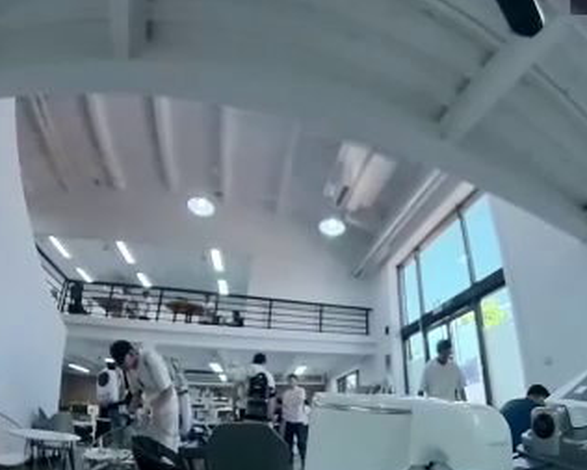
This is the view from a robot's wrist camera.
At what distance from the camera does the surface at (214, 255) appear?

The depth is 7.048 m.

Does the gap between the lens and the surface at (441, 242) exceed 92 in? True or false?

true

